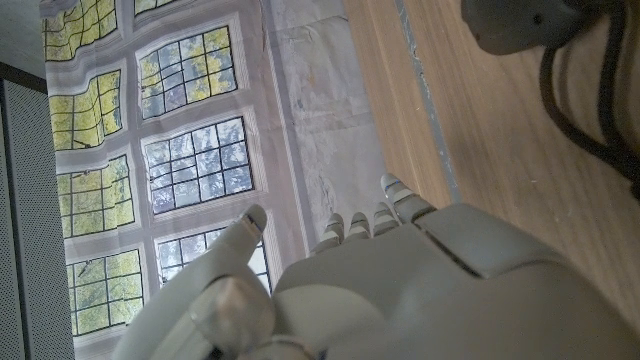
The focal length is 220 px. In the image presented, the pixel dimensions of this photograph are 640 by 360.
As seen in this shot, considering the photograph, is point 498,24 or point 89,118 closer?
point 498,24

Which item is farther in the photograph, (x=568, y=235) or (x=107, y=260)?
(x=107, y=260)

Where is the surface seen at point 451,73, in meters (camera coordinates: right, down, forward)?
(0.117, -0.089, 0.191)

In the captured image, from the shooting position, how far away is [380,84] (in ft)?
1.29

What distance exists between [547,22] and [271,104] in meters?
0.49

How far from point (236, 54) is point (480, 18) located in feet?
1.83

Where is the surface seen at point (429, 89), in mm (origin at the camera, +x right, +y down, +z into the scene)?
(120, -93, 234)

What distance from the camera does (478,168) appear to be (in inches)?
7.29

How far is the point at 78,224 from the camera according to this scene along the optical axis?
60.2 cm

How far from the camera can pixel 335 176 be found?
1.648ft

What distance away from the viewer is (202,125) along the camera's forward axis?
1.793 feet

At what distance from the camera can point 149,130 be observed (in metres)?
0.57

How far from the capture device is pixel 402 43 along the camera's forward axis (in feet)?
0.88

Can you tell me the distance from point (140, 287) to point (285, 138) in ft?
1.62

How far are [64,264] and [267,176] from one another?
587 millimetres

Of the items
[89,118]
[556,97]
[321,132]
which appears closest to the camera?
[556,97]

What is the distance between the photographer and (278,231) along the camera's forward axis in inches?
19.60

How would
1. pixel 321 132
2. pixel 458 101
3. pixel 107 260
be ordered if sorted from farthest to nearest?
pixel 107 260 → pixel 321 132 → pixel 458 101

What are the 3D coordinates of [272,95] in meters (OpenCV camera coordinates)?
(-0.102, -0.198, 0.532)

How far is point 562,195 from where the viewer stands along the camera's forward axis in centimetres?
12.1

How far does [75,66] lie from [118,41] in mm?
185

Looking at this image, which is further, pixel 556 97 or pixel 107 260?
pixel 107 260

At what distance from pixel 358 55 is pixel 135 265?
718 millimetres
